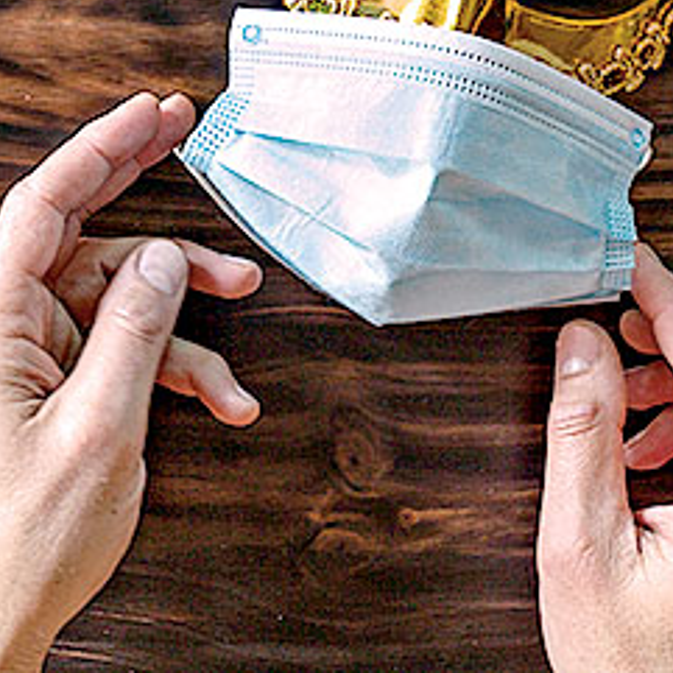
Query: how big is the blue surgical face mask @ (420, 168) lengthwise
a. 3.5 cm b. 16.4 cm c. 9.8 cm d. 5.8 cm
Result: b
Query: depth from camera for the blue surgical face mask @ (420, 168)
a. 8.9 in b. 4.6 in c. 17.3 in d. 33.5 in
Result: d
